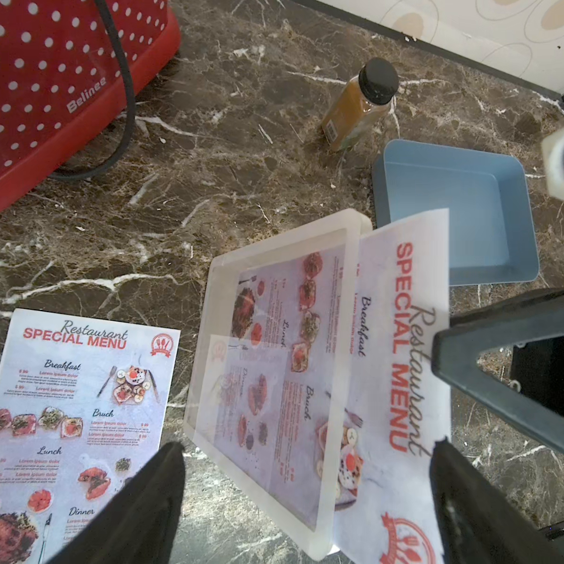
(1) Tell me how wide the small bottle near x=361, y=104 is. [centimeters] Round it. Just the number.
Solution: 5
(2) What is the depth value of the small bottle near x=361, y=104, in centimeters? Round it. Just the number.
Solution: 34
